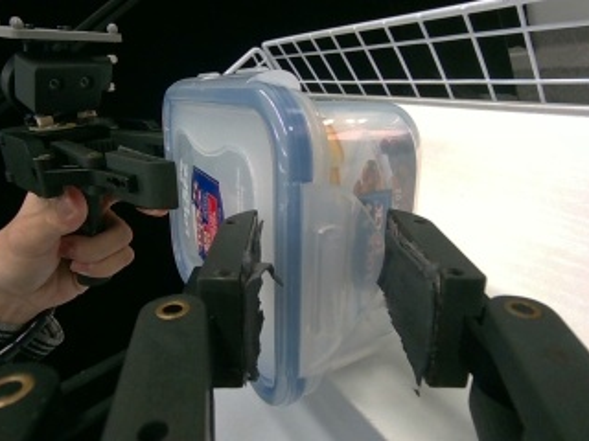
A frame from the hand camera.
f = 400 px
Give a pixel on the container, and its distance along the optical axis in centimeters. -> (295, 184), 9 centimeters
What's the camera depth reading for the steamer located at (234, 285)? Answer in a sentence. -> I don't see any steamer in this image.
